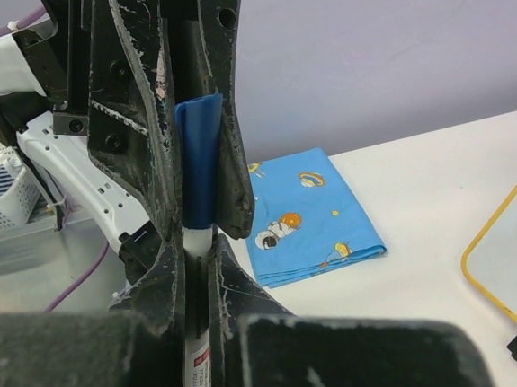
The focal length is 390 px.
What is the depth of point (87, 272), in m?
0.67
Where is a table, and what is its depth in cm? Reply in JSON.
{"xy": [409, 294], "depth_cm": 47.5}
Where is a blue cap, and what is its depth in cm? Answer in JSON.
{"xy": [198, 161], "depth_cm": 11.5}
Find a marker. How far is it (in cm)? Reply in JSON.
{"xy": [196, 241], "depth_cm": 12.0}
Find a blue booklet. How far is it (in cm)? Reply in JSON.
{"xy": [306, 217], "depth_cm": 61.5}
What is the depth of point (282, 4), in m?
0.62
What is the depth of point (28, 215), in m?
0.84
